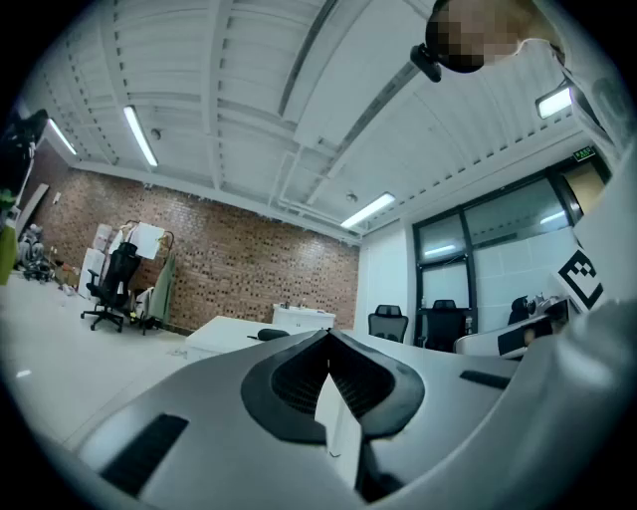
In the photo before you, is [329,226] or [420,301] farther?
[329,226]

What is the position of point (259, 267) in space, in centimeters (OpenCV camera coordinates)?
(-114.5, 21.3, 251.1)

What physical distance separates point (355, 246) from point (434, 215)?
1.840 metres

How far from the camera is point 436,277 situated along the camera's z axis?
2112 millimetres

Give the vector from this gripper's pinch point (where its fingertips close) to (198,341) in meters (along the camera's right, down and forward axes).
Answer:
(-0.475, 0.265, 0.307)

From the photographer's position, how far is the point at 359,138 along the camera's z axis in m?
1.431

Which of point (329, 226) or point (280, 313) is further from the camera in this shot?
point (329, 226)

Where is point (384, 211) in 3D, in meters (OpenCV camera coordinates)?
(1.221, -0.892, 2.898)

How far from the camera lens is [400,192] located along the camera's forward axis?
2305 mm

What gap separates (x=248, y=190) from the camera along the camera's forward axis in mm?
2684

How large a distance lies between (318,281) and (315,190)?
1.694m

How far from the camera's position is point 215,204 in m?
2.354

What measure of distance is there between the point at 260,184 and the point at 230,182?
635 mm

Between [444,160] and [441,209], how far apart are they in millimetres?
909

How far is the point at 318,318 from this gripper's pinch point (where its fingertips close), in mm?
2400

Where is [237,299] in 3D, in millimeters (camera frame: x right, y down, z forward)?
(-1439, 726, 2232)

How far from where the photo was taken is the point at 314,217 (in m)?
3.240

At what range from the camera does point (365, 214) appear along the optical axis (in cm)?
238.7

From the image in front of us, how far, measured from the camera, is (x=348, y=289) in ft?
10.629

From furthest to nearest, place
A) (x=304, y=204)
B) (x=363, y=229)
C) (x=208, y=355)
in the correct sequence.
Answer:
(x=363, y=229), (x=304, y=204), (x=208, y=355)

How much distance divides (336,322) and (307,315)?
0.971 meters

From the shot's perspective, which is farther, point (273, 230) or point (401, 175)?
point (273, 230)

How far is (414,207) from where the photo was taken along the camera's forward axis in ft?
7.741

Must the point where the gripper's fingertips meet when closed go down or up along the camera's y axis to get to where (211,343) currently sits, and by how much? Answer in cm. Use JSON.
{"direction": "down", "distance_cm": 27.7}

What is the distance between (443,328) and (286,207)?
3.303 meters

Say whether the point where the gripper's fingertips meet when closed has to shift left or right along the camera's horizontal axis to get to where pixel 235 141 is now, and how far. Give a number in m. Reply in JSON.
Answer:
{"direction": "left", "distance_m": 1.196}

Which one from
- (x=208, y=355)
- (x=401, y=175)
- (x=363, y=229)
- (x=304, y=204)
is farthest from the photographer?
(x=363, y=229)
